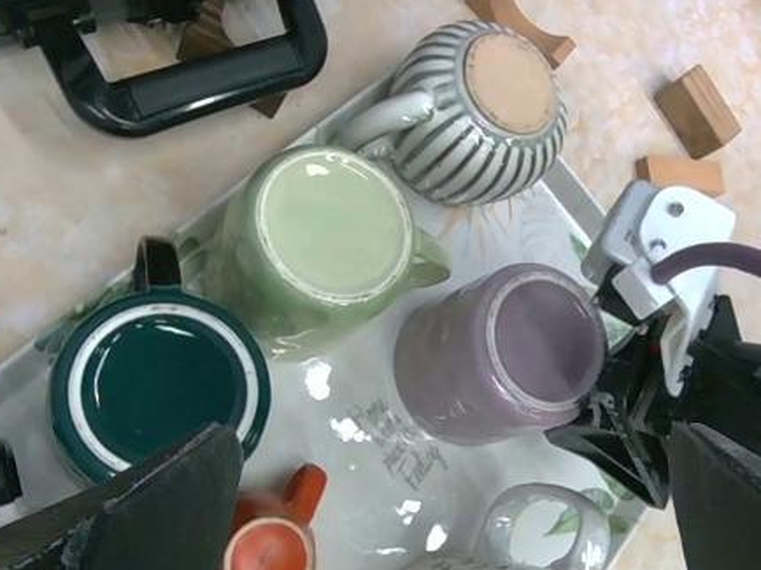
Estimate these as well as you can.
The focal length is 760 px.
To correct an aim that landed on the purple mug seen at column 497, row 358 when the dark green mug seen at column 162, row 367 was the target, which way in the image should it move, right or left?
Left.
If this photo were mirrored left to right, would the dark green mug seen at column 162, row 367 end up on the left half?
No.
